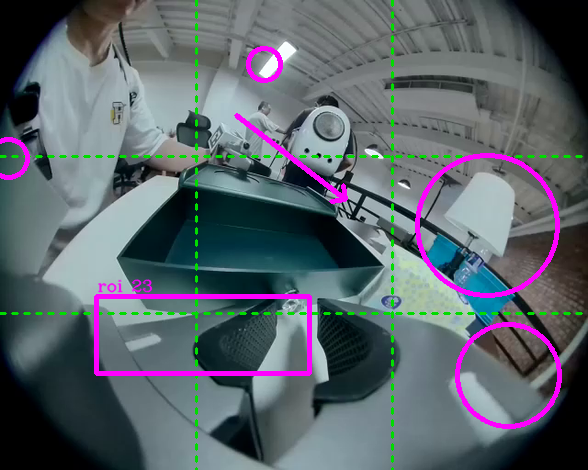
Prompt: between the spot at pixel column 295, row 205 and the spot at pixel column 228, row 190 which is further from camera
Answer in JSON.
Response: {"value": "spot at pixel column 295, row 205"}

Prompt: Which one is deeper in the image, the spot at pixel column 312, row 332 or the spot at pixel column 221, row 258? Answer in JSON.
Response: {"value": "spot at pixel column 221, row 258"}

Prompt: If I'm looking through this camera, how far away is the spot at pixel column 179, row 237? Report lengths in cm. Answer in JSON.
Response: {"value_cm": 12}

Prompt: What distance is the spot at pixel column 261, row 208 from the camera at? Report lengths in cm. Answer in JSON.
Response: {"value_cm": 18}

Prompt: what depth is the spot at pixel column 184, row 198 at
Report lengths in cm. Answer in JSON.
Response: {"value_cm": 13}

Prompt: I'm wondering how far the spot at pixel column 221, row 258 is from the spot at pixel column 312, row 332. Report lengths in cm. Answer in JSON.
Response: {"value_cm": 11}

